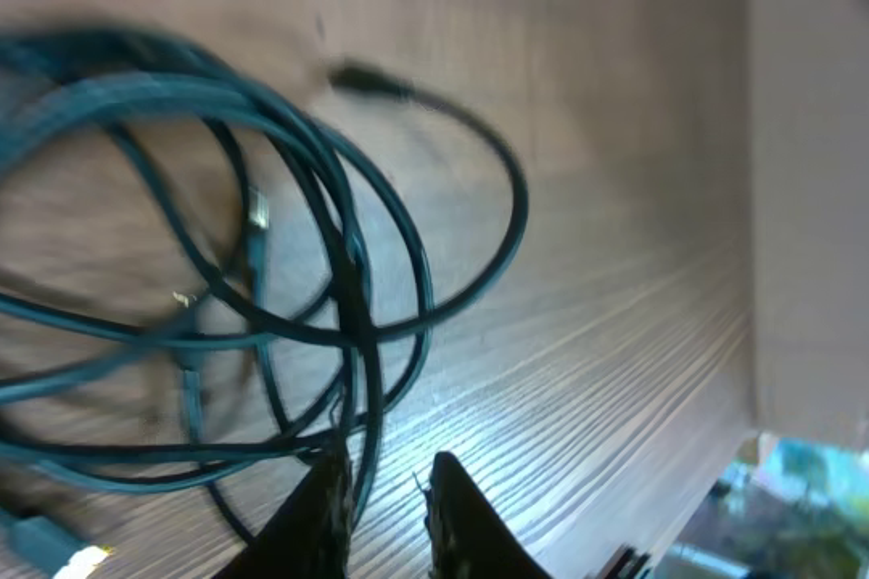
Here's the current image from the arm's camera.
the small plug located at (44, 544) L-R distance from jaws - 114 millimetres to the left
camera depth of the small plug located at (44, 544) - 168 millimetres
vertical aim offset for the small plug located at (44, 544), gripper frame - 76 millimetres down
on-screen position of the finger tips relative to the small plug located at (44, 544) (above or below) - above
